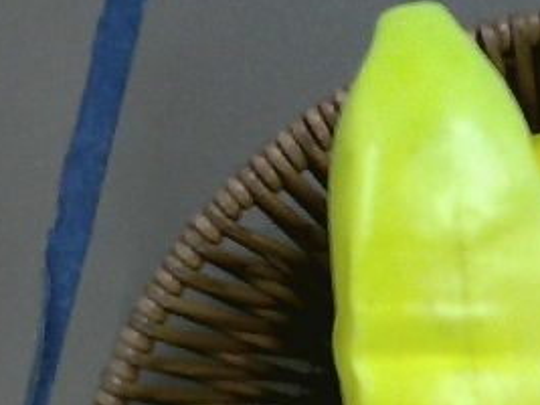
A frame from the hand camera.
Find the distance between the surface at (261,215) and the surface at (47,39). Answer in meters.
The distance is about 0.074 meters.
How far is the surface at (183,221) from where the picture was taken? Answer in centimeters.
It's roughly 23.2 centimeters from the lens.
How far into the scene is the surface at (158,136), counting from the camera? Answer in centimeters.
Around 23.4 centimeters.
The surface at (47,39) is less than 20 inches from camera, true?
Yes
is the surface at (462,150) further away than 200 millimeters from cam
No
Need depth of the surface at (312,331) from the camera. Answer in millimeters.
204 millimeters, roughly.
